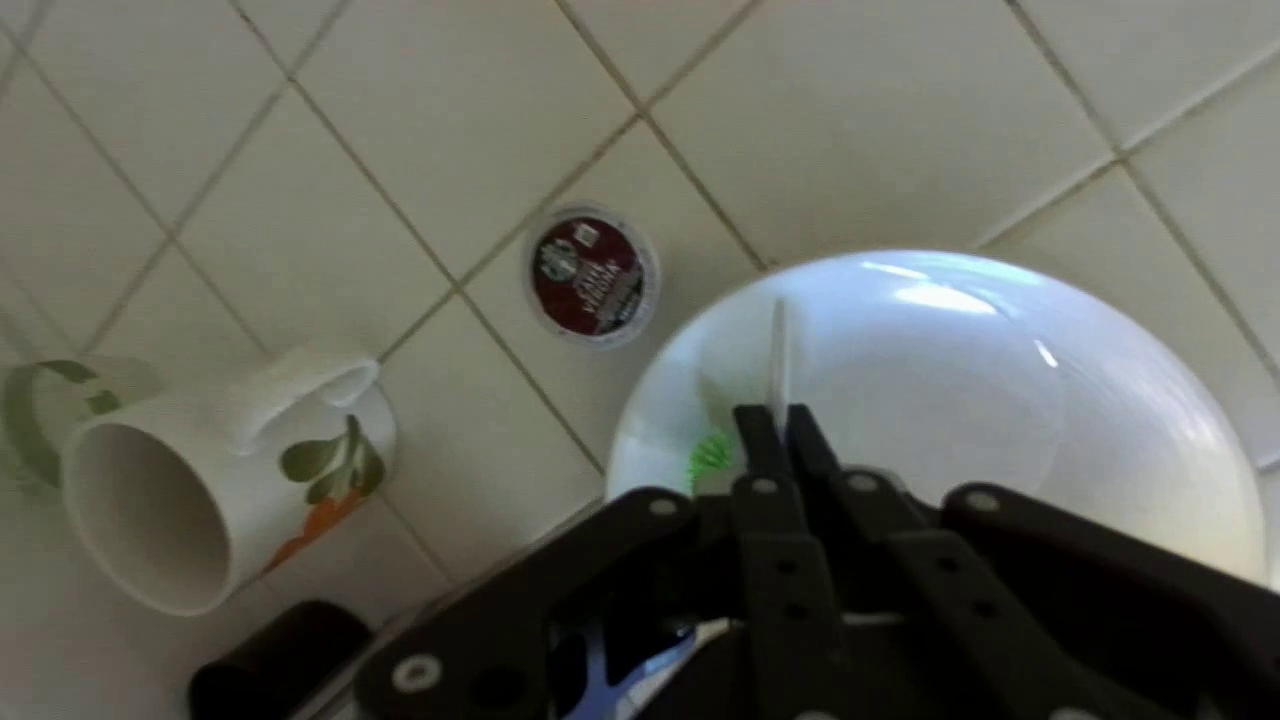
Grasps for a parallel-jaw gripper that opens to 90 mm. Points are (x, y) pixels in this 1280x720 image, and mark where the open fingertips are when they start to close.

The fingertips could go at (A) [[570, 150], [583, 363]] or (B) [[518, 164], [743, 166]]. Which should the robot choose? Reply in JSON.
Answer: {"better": "A", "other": "slips"}

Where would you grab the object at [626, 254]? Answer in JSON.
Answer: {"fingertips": [[571, 175], [659, 349]]}

